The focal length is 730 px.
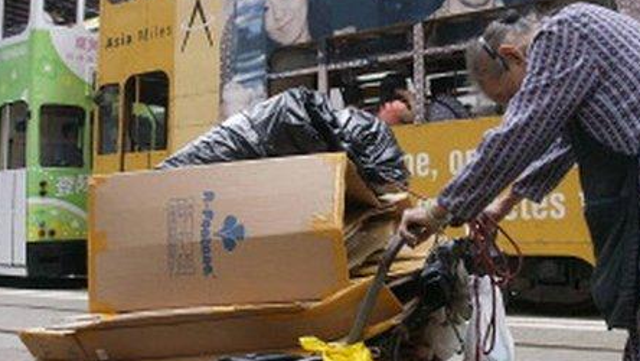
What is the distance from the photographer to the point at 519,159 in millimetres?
1657

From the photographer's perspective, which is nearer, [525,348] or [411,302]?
[411,302]

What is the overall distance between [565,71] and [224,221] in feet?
3.70

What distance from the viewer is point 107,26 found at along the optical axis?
903cm

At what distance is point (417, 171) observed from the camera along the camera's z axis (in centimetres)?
639

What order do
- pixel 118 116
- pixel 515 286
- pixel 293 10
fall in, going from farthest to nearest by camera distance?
pixel 118 116
pixel 293 10
pixel 515 286

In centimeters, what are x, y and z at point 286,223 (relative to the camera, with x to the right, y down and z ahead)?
(-10, 12, 213)

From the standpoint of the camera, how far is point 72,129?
10.3 metres

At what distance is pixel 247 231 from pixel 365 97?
4.82 meters

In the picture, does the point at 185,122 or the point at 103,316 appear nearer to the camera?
the point at 103,316

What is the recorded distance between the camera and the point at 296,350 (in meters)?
2.06

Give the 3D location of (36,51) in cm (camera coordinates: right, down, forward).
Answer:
(-379, -173, 1011)

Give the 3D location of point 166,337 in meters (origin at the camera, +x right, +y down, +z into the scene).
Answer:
(-0.47, 0.48, 2.28)

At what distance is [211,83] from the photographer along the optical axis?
7847 millimetres

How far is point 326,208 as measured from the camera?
2093mm

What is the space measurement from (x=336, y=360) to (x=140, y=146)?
728cm

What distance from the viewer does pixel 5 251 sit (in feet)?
32.6

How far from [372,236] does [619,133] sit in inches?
38.0

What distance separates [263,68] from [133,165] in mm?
2138

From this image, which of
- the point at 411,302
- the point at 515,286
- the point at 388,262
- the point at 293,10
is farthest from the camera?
the point at 293,10

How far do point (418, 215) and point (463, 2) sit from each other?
192 inches

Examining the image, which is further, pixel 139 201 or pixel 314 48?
pixel 314 48

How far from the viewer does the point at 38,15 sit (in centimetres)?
1025
